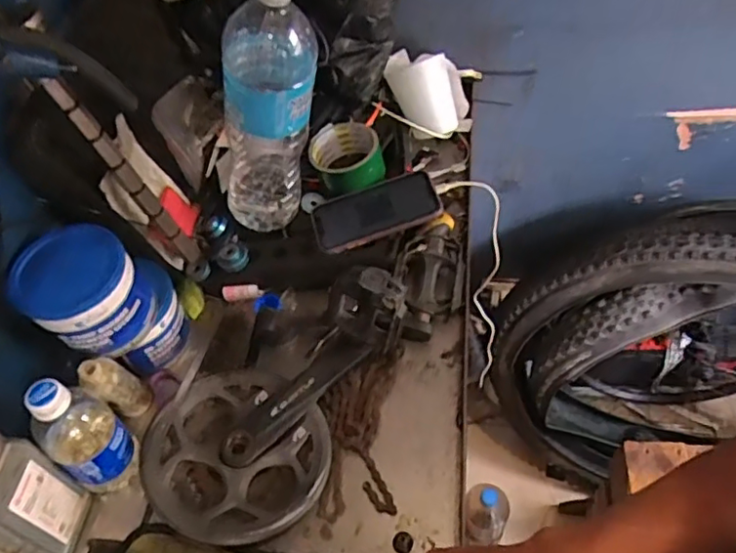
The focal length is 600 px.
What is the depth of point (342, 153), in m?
0.731
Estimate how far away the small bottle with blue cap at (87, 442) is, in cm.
56.7
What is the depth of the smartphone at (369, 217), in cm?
72.0
